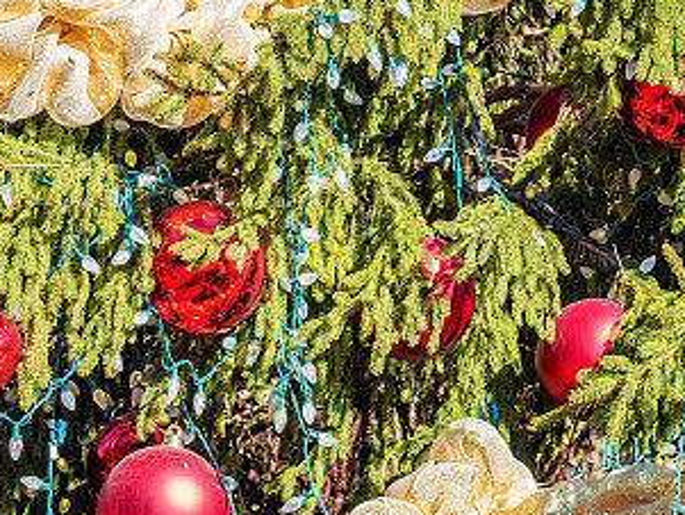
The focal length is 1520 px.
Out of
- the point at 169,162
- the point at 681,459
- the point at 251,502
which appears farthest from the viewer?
the point at 251,502

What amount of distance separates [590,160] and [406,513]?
0.69 metres

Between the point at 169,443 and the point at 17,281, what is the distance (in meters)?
0.40

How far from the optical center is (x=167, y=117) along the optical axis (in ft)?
6.98

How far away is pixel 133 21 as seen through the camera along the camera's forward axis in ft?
6.97

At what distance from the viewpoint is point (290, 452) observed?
2439 millimetres

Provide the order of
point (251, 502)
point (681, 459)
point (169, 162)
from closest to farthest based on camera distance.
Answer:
point (681, 459) → point (169, 162) → point (251, 502)

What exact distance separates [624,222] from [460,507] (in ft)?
2.73

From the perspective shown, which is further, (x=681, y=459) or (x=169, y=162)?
(x=169, y=162)

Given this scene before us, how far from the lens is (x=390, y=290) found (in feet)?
7.00

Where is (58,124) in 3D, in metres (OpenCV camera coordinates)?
(-0.40, -0.19, 2.18)

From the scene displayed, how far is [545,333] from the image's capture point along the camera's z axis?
2187 mm

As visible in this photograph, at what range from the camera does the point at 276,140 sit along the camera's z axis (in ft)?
6.86

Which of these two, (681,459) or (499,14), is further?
(499,14)

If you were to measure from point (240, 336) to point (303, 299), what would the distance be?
0.11 m

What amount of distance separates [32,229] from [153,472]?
35 cm

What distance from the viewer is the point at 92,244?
6.84 feet

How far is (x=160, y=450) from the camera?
2033 millimetres

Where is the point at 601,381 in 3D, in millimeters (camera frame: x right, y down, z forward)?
(311, 148, 1808)

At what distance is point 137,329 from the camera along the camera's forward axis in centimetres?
241

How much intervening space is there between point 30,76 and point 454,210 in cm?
75

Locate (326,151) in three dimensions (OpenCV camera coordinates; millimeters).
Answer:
(-21, -145, 2117)
